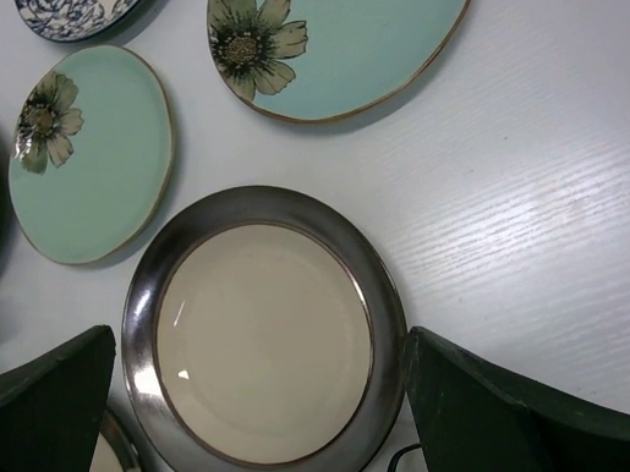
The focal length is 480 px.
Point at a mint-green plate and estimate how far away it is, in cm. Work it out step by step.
Pixel: (93, 138)
Endpoints: (74, 263), (110, 46)
Span in pixels = √((110 - 74)² + (263 - 46)²) = 220 px
Physical span ≈ 19.6 cm
Depth = focal length · physical span / span in pixels = 480 · 19.6 / 220 = 42.8 cm
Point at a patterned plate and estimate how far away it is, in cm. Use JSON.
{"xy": [66, 4], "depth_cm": 47.0}
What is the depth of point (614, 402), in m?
0.263
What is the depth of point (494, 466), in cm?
9.1
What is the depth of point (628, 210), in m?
0.267
